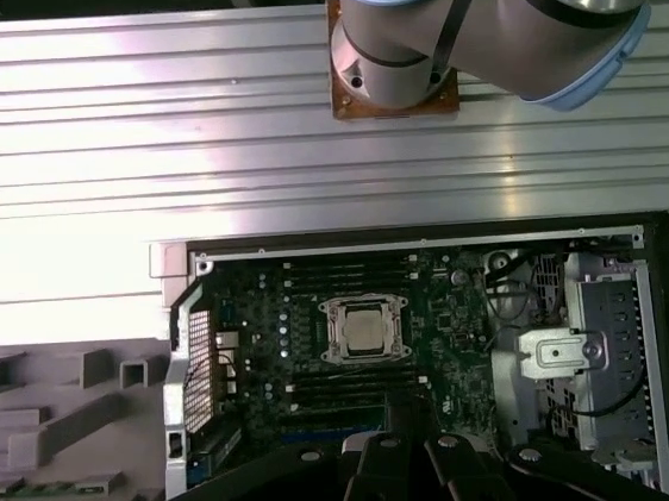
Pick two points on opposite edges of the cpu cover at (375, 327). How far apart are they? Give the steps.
Physical size ≈ 8.1 cm
Edges: (329, 331), (400, 326)
Size in pixels = √((400 - 329)² + (331 - 326)²) = 71 px
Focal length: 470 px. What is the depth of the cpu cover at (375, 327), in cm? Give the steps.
Distance from the camera = focal length · physical size / size in pixels = 470 · 8.1 / 71 = 53.6 cm
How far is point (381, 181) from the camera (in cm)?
58.6
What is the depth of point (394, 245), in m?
0.403
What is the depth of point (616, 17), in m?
0.333
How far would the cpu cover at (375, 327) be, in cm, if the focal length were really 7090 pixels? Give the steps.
Distance from the camera = focal length · physical size / size in pixels = 7090 · 8.1 / 71 = 808.9 cm
